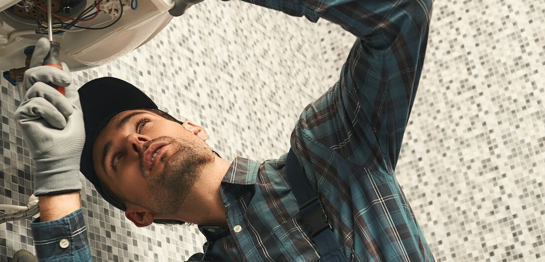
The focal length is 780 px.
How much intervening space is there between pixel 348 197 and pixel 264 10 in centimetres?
121

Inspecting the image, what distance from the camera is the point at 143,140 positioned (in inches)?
50.6

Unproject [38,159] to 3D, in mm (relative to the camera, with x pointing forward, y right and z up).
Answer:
(1032, -298, -36)

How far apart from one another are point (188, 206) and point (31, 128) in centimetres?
33

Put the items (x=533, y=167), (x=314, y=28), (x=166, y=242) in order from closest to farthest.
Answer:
(x=166, y=242) < (x=533, y=167) < (x=314, y=28)

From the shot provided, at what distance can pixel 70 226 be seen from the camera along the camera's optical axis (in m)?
1.04

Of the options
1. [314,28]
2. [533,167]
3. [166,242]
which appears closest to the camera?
[166,242]

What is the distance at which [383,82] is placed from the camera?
43.6 inches

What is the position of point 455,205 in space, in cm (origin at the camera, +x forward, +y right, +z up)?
(208, 49, -20)

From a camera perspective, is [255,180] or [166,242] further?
[166,242]

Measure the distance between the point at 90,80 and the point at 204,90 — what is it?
42 cm

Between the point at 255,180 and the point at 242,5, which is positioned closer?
the point at 255,180

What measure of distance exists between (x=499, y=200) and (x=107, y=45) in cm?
121

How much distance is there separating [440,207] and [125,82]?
1.07 meters

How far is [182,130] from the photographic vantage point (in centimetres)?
134

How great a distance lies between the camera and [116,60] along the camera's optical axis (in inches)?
64.2

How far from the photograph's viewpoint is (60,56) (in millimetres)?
1186

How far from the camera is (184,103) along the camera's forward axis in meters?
1.78

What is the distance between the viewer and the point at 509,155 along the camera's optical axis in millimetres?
2033

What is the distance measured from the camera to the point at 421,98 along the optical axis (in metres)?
2.23

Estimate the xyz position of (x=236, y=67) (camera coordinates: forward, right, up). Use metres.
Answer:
(2.06, -0.09, 0.17)

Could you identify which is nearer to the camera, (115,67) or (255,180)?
(255,180)

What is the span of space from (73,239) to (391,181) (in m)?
0.48
